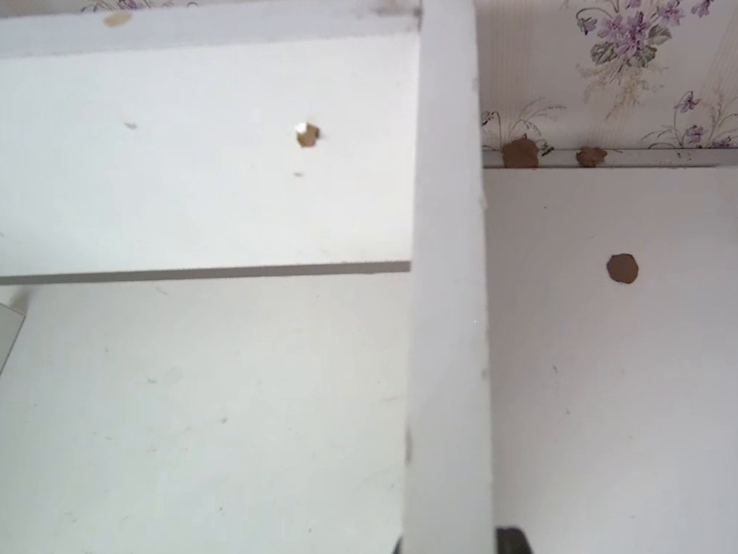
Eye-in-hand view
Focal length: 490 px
Operator: the depth at the spot at pixel 581,200 (centimetres)?
Robot: approximately 47.6 cm
Operator: please estimate depth for the spot at pixel 91,296
Measure in centimetres.
Robot: approximately 21.7 cm
Operator: Which sits closer to the camera, the spot at pixel 432,26 or the spot at pixel 187,146, in this frame?
Robot: the spot at pixel 432,26
Operator: Is the spot at pixel 405,52 nearer to the camera than the spot at pixel 722,250, or the other way round?
Robot: the spot at pixel 405,52
Operator: Give the depth of the spot at pixel 343,426 relative to the camera. Measure in centimetres.
Robot: approximately 17.1 cm
Operator: Give the 3D distance separating the spot at pixel 343,426 and the spot at pixel 91,296. Measure in centimetres.
Robot: approximately 11.8 cm
